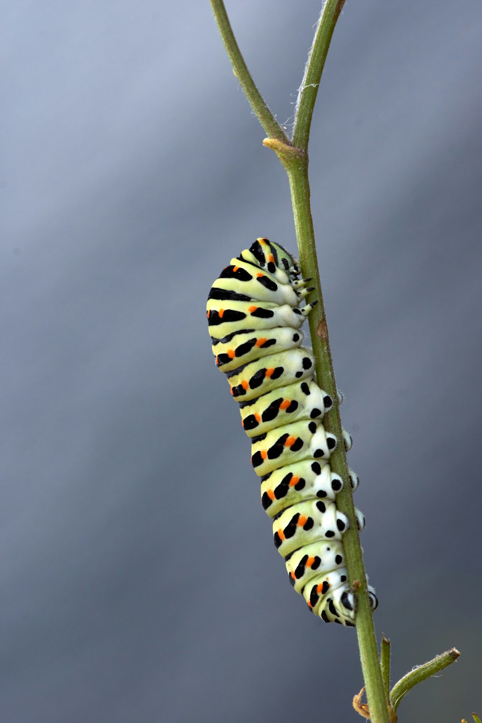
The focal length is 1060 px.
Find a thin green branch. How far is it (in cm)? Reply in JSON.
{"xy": [421, 675], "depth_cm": 10.1}
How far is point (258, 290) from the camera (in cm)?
12.1
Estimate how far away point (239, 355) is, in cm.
11.9
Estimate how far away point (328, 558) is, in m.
0.114
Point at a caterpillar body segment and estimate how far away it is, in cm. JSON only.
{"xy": [285, 420], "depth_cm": 11.7}
